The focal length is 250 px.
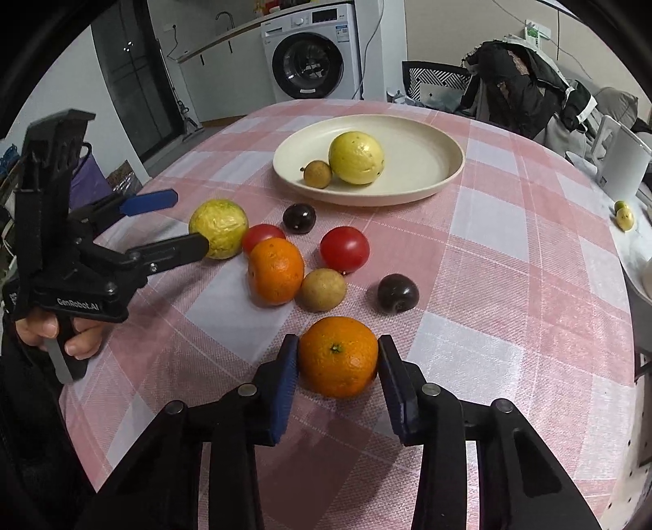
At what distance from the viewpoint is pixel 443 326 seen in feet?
0.417

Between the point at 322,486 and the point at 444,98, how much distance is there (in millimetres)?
2289

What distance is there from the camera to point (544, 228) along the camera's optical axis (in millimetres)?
160

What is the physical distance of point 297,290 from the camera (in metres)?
0.136

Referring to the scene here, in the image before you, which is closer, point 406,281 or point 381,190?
point 406,281

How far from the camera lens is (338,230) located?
14.3 cm

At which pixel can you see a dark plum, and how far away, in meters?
[398, 294], 0.123 meters

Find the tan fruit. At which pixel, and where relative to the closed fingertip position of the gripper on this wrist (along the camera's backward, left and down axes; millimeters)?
[324, 290], offset (2, 8, -32)

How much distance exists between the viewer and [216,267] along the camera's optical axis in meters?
0.169

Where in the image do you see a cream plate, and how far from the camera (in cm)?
(428, 143), 23.3 cm

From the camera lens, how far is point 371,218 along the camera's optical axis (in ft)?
0.596

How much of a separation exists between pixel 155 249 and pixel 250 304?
0.069m

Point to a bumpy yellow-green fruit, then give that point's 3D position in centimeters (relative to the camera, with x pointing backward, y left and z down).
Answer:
(219, 228), at (-14.9, 7.8, -3.5)

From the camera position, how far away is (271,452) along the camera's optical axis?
0.320 feet

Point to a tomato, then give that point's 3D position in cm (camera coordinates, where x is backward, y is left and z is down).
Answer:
(344, 249), at (-13.9, -0.4, -1.8)

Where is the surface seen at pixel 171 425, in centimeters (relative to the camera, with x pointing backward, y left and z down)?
(-5.3, 4.9, 4.3)

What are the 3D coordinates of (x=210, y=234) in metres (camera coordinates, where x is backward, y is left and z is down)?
(-0.147, 0.083, -0.031)

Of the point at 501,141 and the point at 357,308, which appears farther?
the point at 501,141

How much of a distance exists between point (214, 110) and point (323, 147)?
2.778 meters

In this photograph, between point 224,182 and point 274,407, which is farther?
point 224,182

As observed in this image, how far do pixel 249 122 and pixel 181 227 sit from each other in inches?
11.64

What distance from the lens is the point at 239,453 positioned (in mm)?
48
